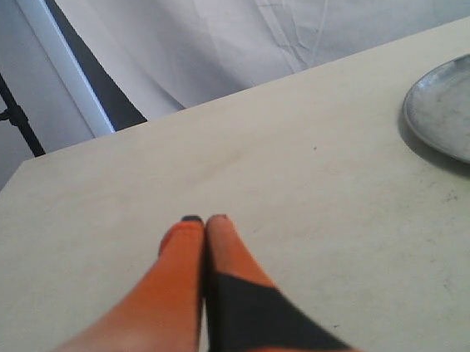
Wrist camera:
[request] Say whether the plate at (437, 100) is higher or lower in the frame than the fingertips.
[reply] higher
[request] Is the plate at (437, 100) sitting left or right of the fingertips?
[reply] right
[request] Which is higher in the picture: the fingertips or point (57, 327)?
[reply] the fingertips
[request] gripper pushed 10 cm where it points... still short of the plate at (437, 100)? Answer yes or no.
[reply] yes
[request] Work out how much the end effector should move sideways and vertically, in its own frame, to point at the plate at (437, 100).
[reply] right by 26.4 cm, down by 5.5 cm
